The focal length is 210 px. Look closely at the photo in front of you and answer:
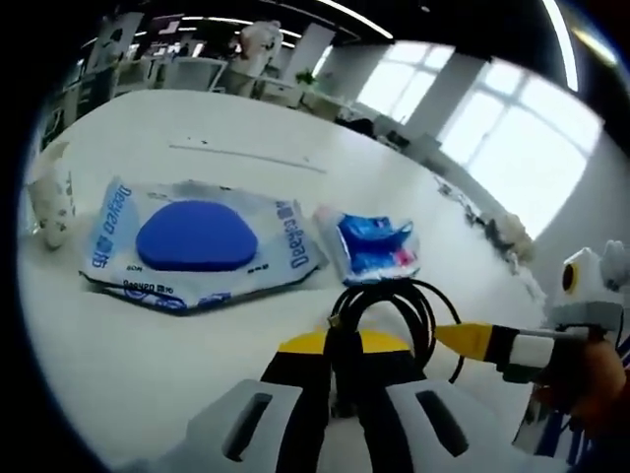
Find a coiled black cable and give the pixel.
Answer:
(421, 301)

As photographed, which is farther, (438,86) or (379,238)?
(438,86)

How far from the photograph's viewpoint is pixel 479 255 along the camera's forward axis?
501 millimetres

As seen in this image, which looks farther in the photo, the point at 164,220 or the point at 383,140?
the point at 383,140

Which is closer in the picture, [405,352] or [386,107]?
[405,352]

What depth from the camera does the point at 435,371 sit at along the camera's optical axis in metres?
0.17

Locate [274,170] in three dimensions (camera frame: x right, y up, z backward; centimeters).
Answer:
(-9.5, 10.9, -29.4)

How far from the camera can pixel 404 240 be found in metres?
0.28

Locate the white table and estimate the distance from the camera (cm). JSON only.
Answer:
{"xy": [236, 123], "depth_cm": 38.1}

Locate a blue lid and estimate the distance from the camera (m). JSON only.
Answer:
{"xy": [197, 236], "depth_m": 0.142}

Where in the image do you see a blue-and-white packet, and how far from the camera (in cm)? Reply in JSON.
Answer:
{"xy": [374, 246], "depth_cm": 24.3}

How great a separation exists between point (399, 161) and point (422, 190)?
279 millimetres

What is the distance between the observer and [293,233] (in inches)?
7.70

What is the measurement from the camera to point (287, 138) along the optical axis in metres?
0.43

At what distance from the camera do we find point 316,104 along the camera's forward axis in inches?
112.87

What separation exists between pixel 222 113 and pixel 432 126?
2.65m

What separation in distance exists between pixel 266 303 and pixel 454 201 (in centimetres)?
97.5

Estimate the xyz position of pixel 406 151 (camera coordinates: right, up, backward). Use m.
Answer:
(0.706, 0.935, -1.916)

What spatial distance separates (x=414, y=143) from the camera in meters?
1.87

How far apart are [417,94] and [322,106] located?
1.51 m

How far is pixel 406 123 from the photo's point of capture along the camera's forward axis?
2.56 m
